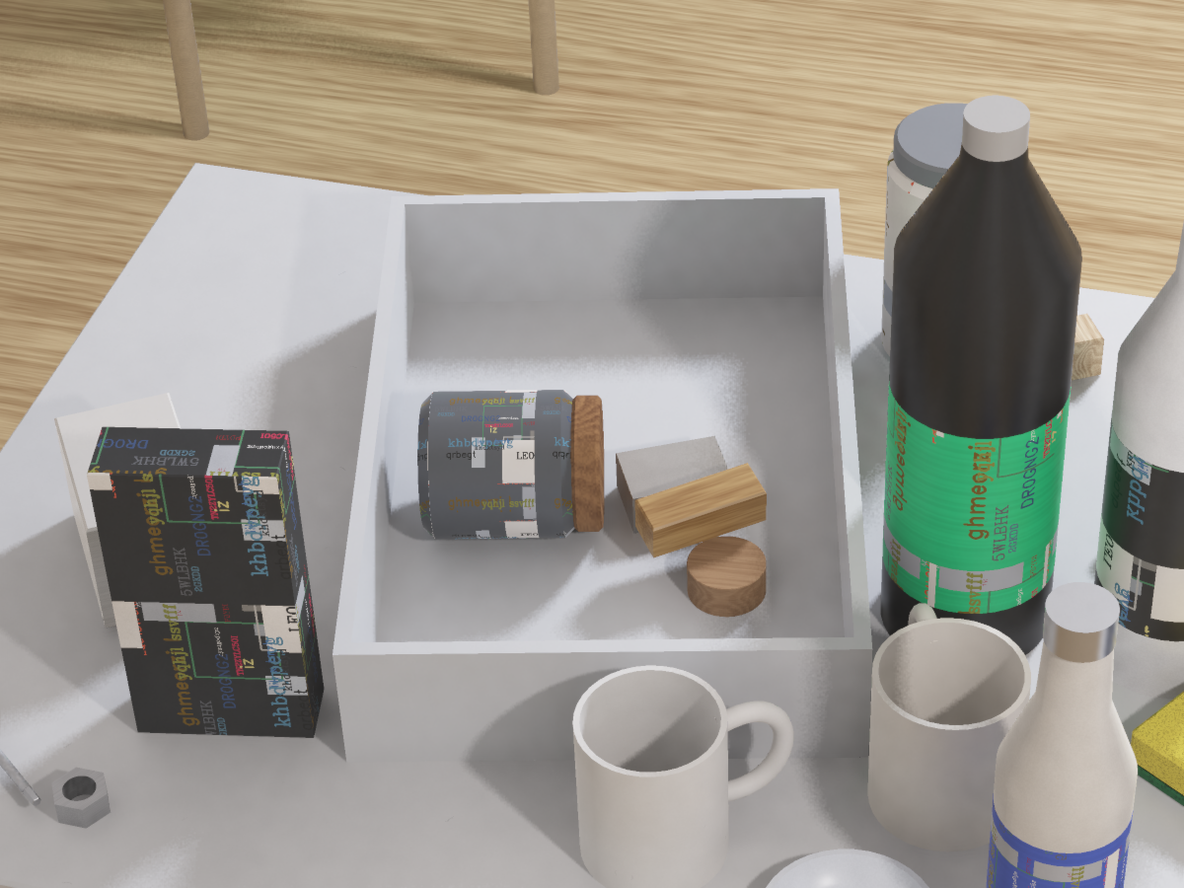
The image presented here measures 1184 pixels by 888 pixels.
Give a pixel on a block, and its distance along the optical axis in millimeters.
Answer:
(701,510), 1511 millimeters

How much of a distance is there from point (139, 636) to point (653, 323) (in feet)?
1.37

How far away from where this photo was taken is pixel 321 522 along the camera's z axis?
5.198 ft

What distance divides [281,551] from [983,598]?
13.83 inches

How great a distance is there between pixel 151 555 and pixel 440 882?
20.9cm

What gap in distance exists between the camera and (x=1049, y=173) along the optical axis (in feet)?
9.79

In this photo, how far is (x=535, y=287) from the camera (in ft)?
5.63

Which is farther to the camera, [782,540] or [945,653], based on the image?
[782,540]

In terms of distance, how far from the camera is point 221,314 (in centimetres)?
173.0

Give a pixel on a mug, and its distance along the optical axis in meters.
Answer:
(670, 805), 1.329 meters

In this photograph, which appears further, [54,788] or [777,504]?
[777,504]

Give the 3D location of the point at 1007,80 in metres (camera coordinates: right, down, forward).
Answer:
(0.448, -0.392, 3.119)

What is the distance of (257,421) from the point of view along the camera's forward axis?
165.2 centimetres

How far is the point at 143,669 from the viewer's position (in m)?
1.44

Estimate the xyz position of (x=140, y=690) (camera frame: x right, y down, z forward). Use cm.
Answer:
(-22.6, 12.3, 144.6)

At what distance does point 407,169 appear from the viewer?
9.950 ft

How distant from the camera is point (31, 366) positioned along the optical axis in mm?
2802

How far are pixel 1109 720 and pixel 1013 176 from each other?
0.859 feet
